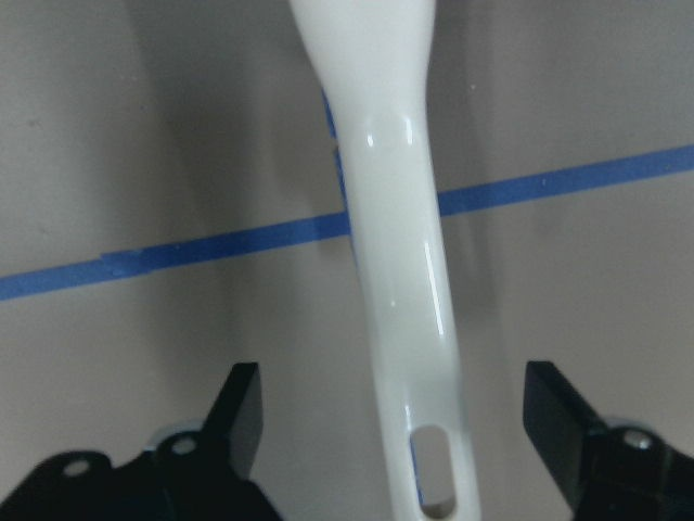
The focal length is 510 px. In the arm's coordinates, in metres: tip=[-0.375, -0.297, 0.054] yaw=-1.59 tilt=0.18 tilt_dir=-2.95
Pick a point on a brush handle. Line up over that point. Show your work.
Brush handle: at (370, 46)
Where the gripper would land: (392, 382)
Error right in the picture ~ -0.006 m
Error up in the picture ~ 0.097 m
Picture right, in the arm's axes = (cos(yaw), sin(yaw)) = (cos(-1.59), sin(-1.59)) = (-0.019, -1.000)
Picture up, in the arm's axes = (-sin(yaw), cos(yaw)) = (1.000, -0.019)
Move = error right * picture right + error up * picture up = -0.006 * (-0.019, -1.000) + 0.097 * (1.000, -0.019) = (0.097, 0.004) m
Target = tip + move = (-0.375, -0.297) + (0.097, 0.004) = (-0.278, -0.293) m
Distance to move = sqrt(0.097**2 + 0.004**2) = 0.097 m
Lined up before the move (within 0.02 m)? 0.097 >= 0.02, so no
